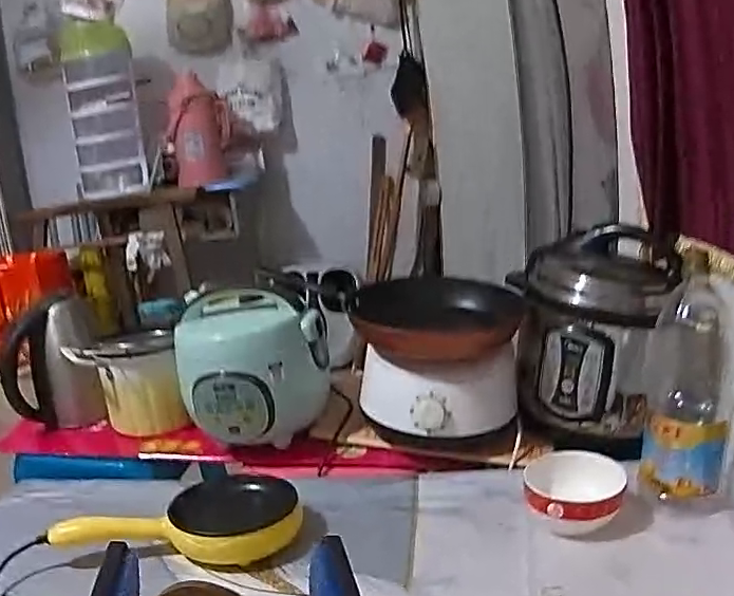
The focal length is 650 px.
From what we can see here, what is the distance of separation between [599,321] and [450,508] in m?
0.31

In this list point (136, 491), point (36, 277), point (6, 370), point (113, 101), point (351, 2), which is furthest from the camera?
point (351, 2)

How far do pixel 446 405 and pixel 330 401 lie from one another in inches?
9.27

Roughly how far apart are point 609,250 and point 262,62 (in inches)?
67.54

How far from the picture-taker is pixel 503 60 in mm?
2100

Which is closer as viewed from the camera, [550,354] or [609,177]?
[550,354]

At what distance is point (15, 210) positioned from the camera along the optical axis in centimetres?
231.2

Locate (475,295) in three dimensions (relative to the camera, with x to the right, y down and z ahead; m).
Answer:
(0.161, -0.006, 0.953)

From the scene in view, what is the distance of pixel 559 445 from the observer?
0.86 m

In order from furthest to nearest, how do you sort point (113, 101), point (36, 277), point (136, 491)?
1. point (113, 101)
2. point (36, 277)
3. point (136, 491)

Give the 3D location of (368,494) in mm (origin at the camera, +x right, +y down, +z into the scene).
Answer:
(6, 243, 790)

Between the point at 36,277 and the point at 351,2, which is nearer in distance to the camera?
the point at 36,277

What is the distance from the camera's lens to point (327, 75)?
7.560 feet

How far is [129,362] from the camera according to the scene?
928 millimetres

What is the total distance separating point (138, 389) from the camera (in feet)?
3.09

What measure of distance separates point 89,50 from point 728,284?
6.368ft

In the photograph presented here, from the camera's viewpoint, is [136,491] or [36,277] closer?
[136,491]

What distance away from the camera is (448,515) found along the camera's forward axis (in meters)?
0.73

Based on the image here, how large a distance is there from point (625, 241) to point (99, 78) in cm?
171.8

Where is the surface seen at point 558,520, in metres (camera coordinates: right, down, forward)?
(0.209, 0.223, 0.637)

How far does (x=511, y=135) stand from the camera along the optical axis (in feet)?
7.14

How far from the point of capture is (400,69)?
2.25 metres

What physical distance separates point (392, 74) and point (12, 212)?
1553 millimetres
